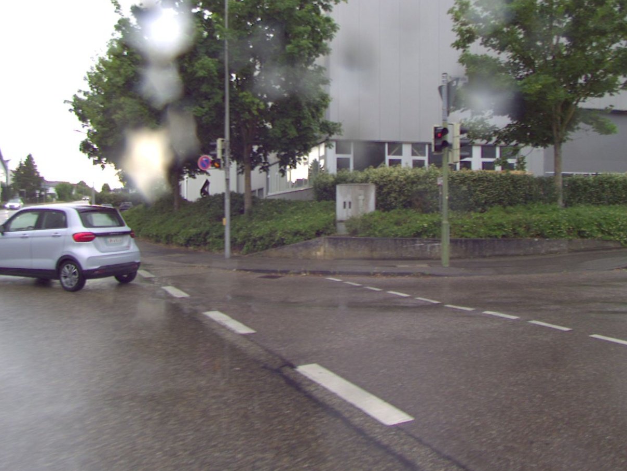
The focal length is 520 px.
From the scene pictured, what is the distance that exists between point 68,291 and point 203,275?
328cm

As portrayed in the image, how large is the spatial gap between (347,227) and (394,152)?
569 inches

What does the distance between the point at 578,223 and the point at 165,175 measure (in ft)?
76.5

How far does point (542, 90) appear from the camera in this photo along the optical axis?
13.4 m

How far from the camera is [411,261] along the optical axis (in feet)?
41.8

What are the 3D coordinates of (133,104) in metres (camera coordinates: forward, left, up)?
(15.38, 5.59, 3.91)

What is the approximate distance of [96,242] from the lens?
913 cm

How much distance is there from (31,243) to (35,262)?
37 cm

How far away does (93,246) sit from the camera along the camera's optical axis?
29.7 feet

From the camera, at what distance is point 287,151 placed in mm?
17271

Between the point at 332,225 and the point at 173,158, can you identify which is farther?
the point at 173,158

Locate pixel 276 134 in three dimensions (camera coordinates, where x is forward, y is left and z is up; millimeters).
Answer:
(15987, 1170, 3031)

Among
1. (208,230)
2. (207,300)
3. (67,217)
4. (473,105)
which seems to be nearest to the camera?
(207,300)

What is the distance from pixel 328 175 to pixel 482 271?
10.9 meters

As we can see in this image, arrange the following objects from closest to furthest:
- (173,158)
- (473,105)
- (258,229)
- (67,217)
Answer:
(67,217) → (473,105) → (258,229) → (173,158)

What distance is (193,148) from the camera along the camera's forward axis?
22809 millimetres

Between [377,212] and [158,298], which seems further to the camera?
[377,212]

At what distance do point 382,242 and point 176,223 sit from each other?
33.6 ft

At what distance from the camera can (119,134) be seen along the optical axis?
21.9m

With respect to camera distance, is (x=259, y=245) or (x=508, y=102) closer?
(x=508, y=102)

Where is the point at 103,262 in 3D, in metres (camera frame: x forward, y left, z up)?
(9.10, 3.83, -0.48)

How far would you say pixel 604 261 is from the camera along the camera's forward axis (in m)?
11.5

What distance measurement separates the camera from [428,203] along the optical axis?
1454cm
